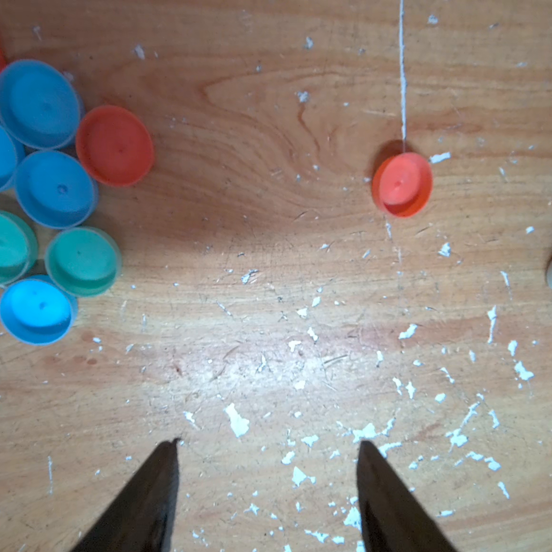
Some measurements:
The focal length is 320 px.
the orange cap at (114,145) width across ... 27 millimetres.
depth at the small red cap at (402,181) ... 146 millimetres.
